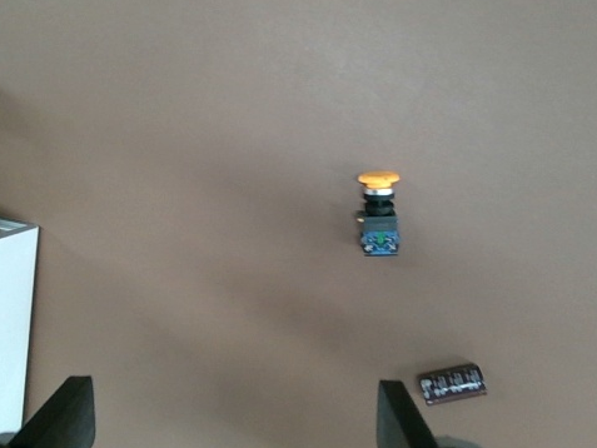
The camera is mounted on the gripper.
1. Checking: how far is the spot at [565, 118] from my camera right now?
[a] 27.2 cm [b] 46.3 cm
b
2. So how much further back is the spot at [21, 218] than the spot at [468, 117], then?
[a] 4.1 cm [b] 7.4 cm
b
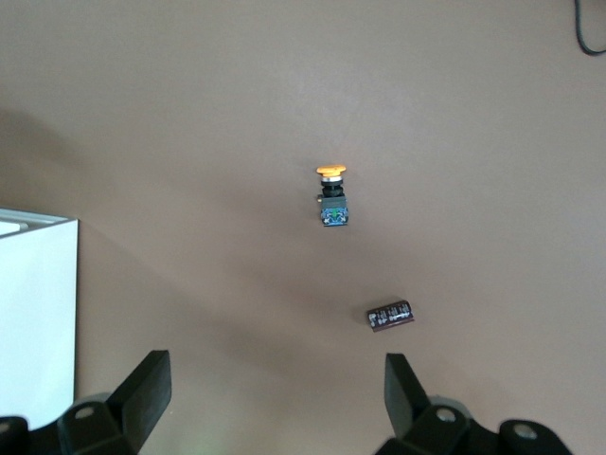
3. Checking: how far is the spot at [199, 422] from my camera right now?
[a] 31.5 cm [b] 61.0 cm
b
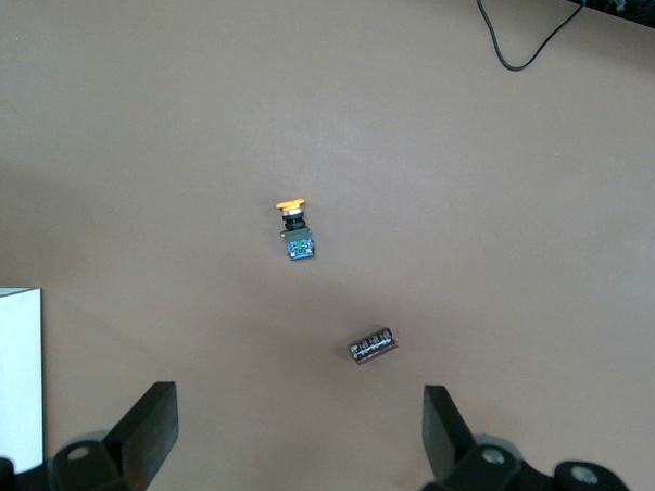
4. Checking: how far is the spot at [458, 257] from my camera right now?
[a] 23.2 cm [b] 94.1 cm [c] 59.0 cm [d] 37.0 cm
c
